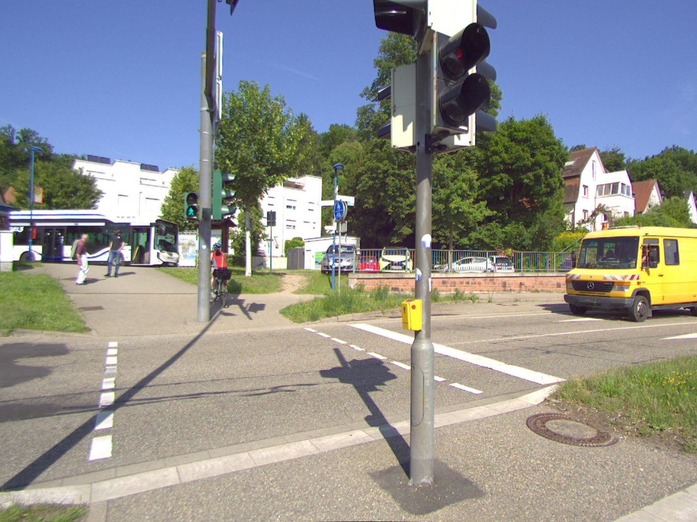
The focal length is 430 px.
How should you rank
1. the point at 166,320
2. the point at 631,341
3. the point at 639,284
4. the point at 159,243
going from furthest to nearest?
the point at 159,243 > the point at 639,284 > the point at 166,320 > the point at 631,341

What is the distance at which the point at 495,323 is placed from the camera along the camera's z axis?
9657mm

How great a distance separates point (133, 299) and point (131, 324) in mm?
2860

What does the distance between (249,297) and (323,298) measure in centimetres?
286

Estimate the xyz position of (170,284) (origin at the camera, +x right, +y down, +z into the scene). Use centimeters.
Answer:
(-595, 77, 1472)

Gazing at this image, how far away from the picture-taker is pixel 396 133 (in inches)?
117

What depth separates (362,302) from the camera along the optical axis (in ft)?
38.5

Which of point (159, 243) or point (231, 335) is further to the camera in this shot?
point (159, 243)

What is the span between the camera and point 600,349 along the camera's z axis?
7.02m

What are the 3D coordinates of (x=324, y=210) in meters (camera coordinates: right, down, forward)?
(-4.01, -8.23, 72.75)

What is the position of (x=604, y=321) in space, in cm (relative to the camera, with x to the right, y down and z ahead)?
(640, 144, 1038)

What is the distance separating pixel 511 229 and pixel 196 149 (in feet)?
97.5

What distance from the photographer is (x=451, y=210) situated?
21.1m

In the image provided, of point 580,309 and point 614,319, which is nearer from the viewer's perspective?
point 614,319

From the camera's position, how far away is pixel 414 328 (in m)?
8.95

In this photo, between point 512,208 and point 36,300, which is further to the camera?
point 512,208

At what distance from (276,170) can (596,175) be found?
4006 cm

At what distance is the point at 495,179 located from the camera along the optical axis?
3436 centimetres

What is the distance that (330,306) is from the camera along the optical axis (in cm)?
1098

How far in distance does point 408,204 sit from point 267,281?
14580mm

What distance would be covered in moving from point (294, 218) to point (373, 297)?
4992cm

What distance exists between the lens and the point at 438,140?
3001mm

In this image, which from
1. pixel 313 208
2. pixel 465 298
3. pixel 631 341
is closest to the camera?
pixel 631 341
